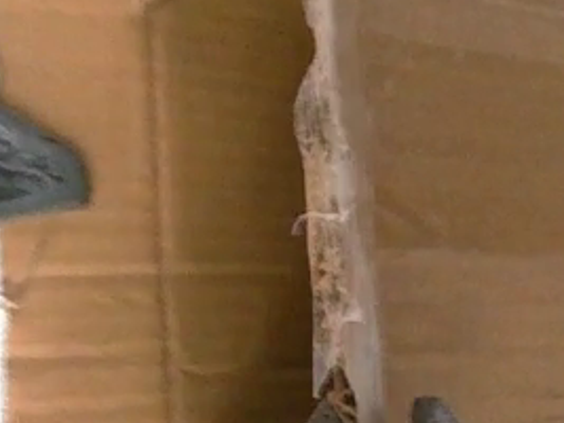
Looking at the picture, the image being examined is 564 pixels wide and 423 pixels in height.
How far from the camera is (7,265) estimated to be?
215 mm

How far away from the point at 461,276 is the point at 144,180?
0.312 feet

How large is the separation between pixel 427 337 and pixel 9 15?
13.2cm

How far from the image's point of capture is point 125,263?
0.223m

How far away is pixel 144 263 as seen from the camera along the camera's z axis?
8.85 inches

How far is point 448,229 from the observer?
6.40 inches

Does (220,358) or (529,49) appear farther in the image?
(220,358)

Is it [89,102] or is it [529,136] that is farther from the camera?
[89,102]

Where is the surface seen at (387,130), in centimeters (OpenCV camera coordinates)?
(1.9, -1.4, 15.8)

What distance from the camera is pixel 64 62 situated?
22.8 centimetres

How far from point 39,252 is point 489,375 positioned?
11.0cm

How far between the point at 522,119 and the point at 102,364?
11.1 centimetres

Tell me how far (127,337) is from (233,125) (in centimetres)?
6.1

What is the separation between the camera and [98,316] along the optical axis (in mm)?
219

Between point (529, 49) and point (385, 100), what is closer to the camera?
point (385, 100)

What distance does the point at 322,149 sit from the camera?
15.2 cm

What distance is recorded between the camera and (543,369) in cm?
17.1

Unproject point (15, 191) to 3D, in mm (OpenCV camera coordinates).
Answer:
(-58, -4, 211)

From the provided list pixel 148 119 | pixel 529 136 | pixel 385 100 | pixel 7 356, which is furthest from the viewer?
pixel 148 119

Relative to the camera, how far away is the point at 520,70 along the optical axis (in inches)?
7.17

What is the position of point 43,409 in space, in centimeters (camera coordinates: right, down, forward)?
(-5.4, 4.5, 21.1)

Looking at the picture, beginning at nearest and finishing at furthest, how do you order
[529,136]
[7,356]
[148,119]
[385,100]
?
[385,100] → [529,136] → [7,356] → [148,119]

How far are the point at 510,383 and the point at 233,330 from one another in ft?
0.271
